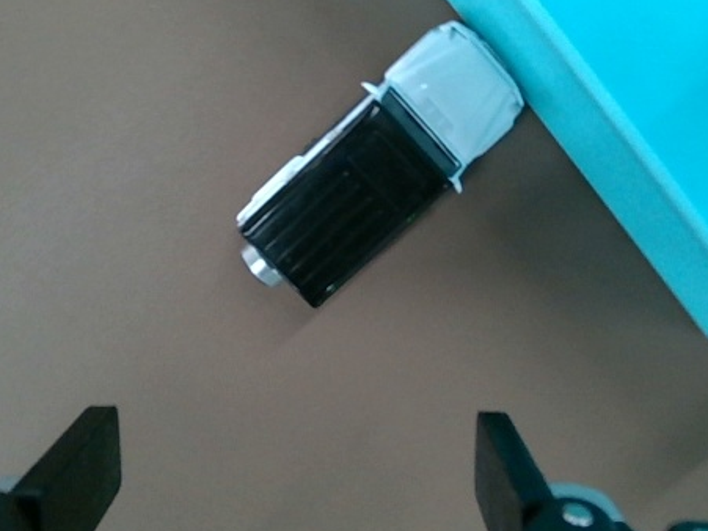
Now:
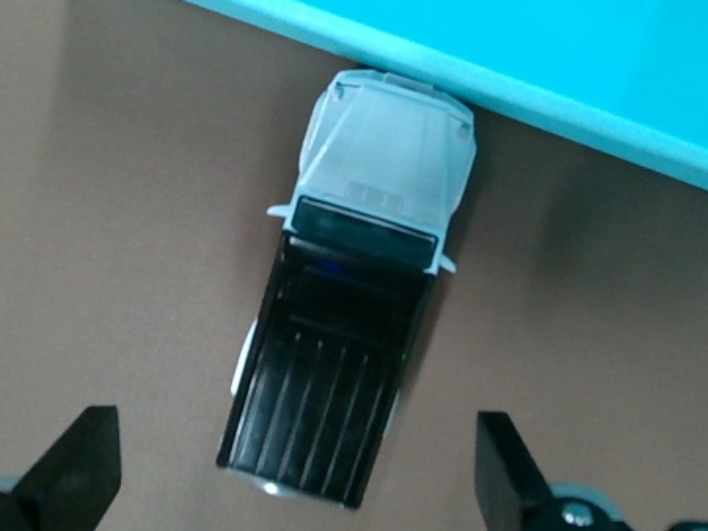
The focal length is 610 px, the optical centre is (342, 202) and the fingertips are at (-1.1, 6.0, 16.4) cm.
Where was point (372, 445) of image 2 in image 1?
[350, 269]
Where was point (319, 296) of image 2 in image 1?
[375, 154]
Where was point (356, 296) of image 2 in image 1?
[395, 169]
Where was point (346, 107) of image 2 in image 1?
[450, 46]
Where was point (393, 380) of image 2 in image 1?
[387, 235]
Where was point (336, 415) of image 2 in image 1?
[339, 237]
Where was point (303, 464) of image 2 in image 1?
[299, 259]
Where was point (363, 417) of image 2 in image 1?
[356, 248]
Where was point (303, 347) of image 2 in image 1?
[345, 183]
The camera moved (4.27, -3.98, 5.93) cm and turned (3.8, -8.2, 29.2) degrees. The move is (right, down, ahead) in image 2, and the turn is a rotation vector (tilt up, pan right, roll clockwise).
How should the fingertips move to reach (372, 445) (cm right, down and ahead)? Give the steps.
In image 1: (350, 269)
Lens distortion: small
Corrected for the turn = (350, 269) rotated by (-3.8, 8.2, -29.2) degrees = (478, 275)
Shift in y = 275 − 445 = -170 px
Pixels from centre = 275 − 202 = 73 px
Depth = (focal length × move down − pixels from centre × move ahead) ÷ shift = (610 × (-3.98) − 73 × 5.93) ÷ (-170) = (-2427.8 − 432.89) ÷ (-170) = -2860.69 ÷ (-170) = 16.8 cm
Right of the camera = (x − centre x) × depth ÷ focal length = (372 − 342) × 16.8 ÷ 610 = 0.8 cm
Down from the camera = (y − centre y) × depth ÷ focal length = (445 − 202) × 16.8 ÷ 610 = 6.7 cm
From the fingertips = (right, down, depth) − fingertips = (0.8, 6.7, 16.8) − (-1.1, 6.0, 16.4) = (1.9, 0.7, 0.4) cm
Between the fingers? yes
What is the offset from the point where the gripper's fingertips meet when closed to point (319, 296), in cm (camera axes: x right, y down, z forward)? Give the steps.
In image 1: (375, 154)
Lens distortion: small
Corrected for the turn = (375, 154) rotated by (-3.8, 8.2, -29.2) degrees = (442, 160)
Shift in y = 160 − 296 = -136 px
Pixels from centre = 160 − 202 = -42 px
Depth = (focal length × move down − pixels from centre × move ahead) ÷ shift = (610 × (-3.98) − (-42) × 5.93) ÷ (-136) = (-2427.8 − (-249.06)) ÷ (-136) = -2178.74 ÷ (-136) = 16.0 cm
Right of the camera = (x − centre x) × depth ÷ focal length = (319 − 342) × 16.0 ÷ 610 = -0.6 cm
Down from the camera = (y − centre y) × depth ÷ focal length = (296 − 202) × 16.0 ÷ 610 = 2.5 cm
From the fingertips = (right, down, depth) − fingertips = (-0.6, 2.5, 16.0) − (-1.1, 6.0, 16.4) = (0.5, -3.5, -0.4) cm
Between the fingers? no
